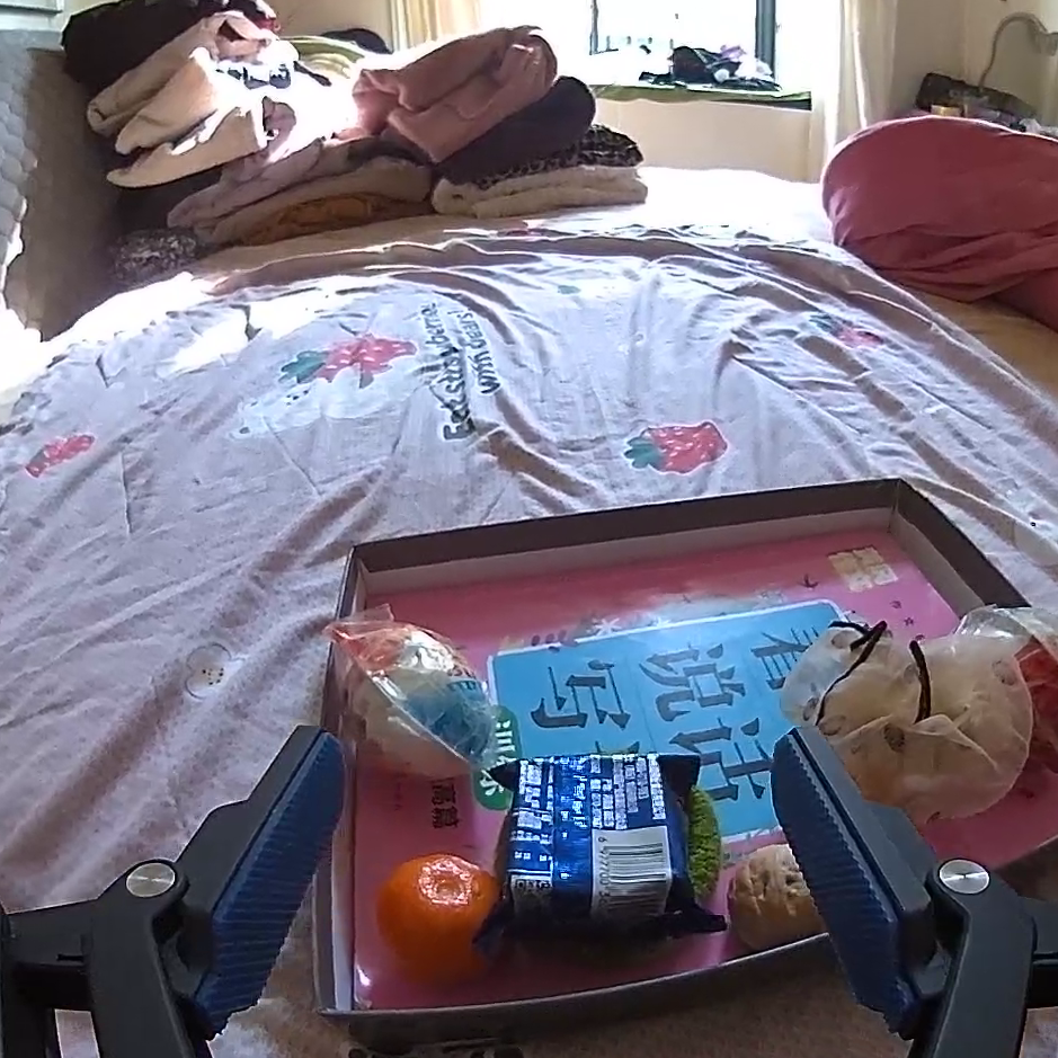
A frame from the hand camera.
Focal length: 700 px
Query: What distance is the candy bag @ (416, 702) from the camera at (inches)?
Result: 8.9 inches
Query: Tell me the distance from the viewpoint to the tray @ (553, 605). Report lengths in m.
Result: 0.334 metres
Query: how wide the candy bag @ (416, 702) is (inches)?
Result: 1.9 inches
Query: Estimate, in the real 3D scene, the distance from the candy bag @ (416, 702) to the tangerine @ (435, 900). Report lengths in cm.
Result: 6.9 centimetres
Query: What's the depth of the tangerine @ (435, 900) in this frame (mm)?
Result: 181 millimetres
